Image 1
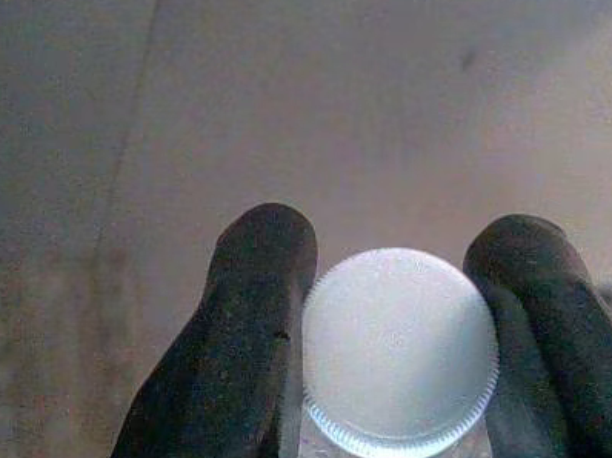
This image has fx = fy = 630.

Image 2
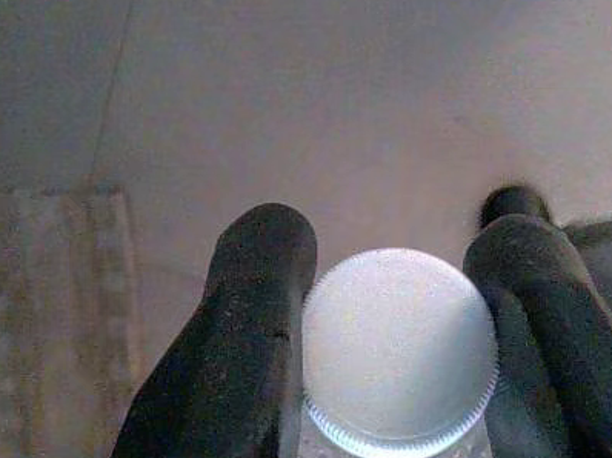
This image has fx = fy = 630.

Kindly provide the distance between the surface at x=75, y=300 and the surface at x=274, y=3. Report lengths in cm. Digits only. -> 38
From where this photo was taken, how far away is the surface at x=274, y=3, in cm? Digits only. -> 62
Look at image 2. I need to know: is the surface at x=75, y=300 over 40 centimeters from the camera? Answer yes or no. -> Yes.
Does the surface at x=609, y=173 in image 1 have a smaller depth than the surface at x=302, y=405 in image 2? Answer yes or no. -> No.
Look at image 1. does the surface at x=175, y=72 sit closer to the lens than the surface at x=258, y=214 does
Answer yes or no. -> No.
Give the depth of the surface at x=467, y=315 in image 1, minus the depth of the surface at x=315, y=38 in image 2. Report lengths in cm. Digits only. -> -53
